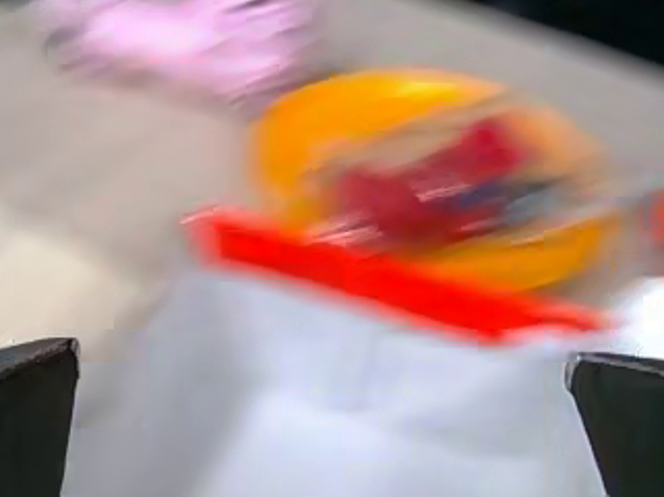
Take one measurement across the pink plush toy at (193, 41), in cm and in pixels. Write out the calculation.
Real size: about 17.6 cm
Endpoints: (51, 36), (318, 46)
Size in the image = sqrt((318 - 51)^2 + (46 - 36)^2) = 267 px
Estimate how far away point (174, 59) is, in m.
0.46
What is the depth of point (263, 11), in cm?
46.5
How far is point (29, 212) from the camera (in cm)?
40.8
